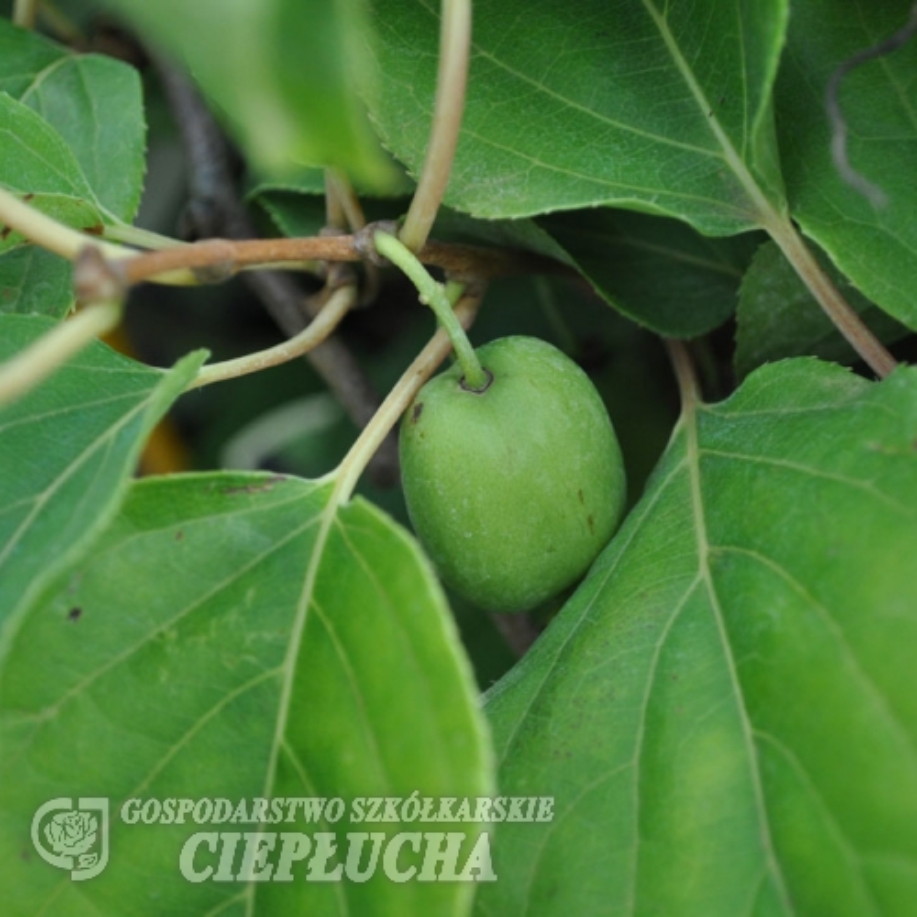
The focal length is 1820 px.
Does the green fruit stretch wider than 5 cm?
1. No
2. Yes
1. No
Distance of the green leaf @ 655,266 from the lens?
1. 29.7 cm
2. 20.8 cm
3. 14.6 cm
2. 20.8 cm
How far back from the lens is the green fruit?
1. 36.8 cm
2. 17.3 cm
2. 17.3 cm
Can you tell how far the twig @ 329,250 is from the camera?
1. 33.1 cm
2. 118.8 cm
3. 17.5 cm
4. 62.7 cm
3. 17.5 cm
